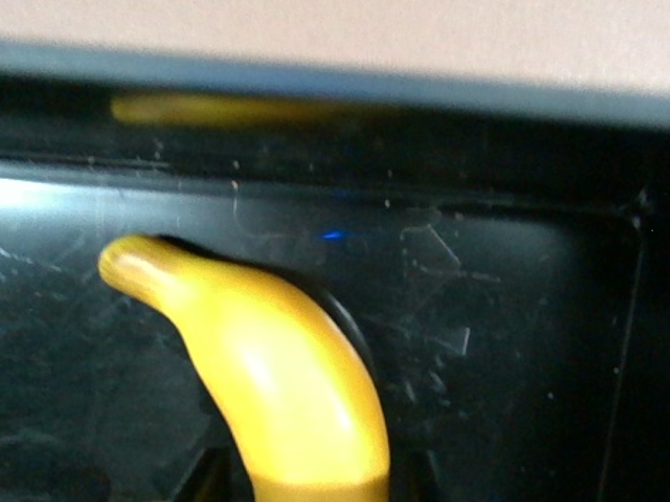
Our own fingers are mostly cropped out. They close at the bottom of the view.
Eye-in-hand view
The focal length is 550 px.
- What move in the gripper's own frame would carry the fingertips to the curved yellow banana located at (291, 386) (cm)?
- 0.4 cm to the left, 4.2 cm up, 2.9 cm back
